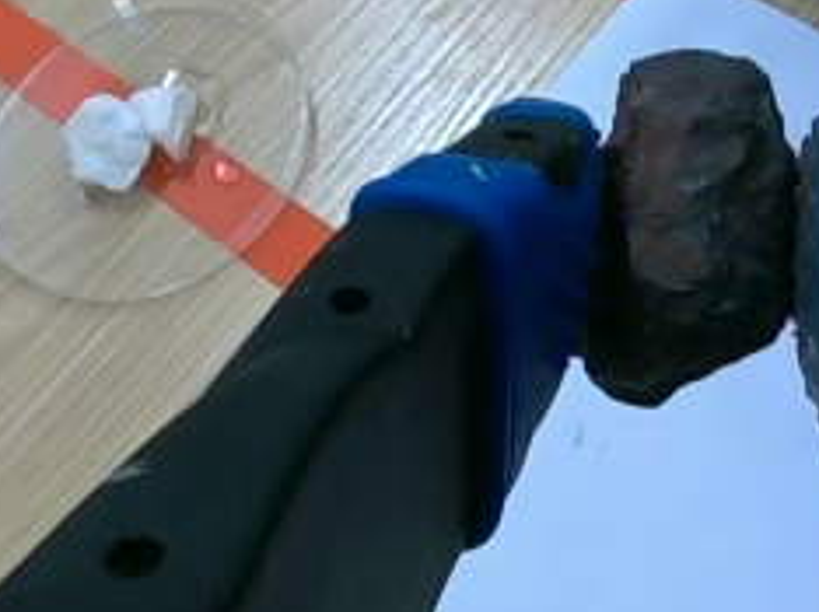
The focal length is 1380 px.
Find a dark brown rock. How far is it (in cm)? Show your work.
Location: (698, 197)
Endpoints: (684, 383), (715, 53)
Span in the image = sqrt((715 - 684)^2 + (383 - 53)^2) = 331 px
Physical span ≈ 3.6 cm
Depth = focal length * physical span / span in the image = 1380 * 3.6 / 331 = 15.0 cm
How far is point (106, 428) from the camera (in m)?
0.323
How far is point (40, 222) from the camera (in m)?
0.355
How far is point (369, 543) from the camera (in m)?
0.096
